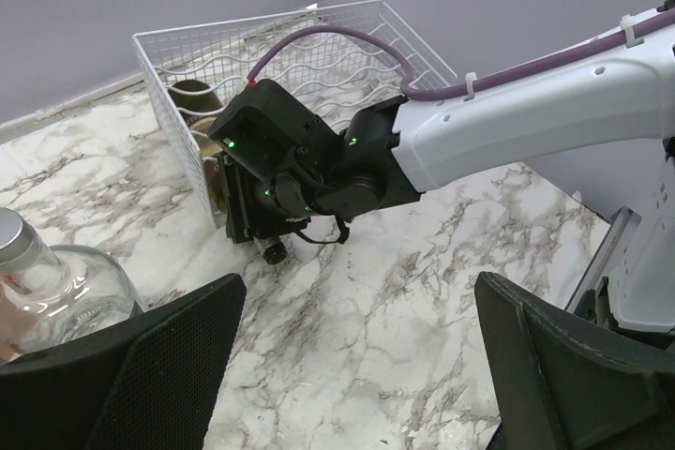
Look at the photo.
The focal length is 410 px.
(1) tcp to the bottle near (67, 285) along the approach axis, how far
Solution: 8.1 cm
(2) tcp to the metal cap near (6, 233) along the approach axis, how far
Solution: 7.1 cm
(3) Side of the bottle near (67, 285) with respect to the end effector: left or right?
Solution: left
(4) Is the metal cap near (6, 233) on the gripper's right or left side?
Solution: left
